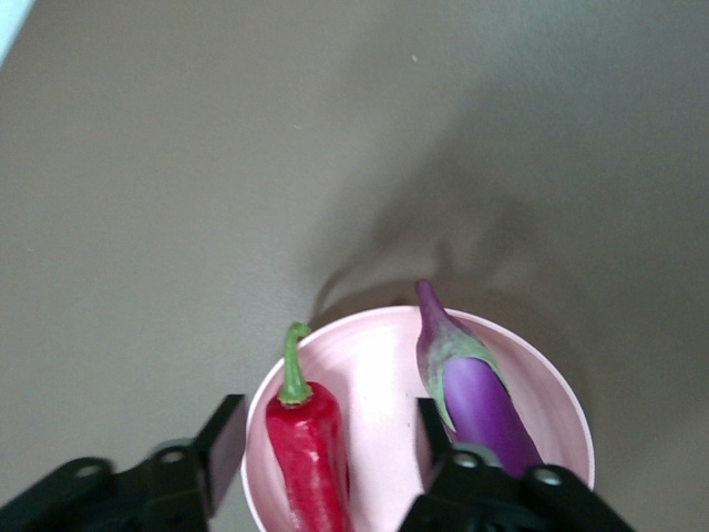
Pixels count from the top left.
(1) Range to the pale pink plate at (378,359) in inches? A rough figure will do. Just the number.
Solution: 10
(2) aligned with the red chili pepper within 0.8 in? Write 1 for yes and 0 for no.
Solution: 0
(3) Lateral shift needed to align the end effector with the pale pink plate in inches? A rough figure will do.
Solution: right: 1
(4) left/right distance from the fingertips to the purple eggplant
Give it in inches. A rough figure will do.
Solution: right: 3
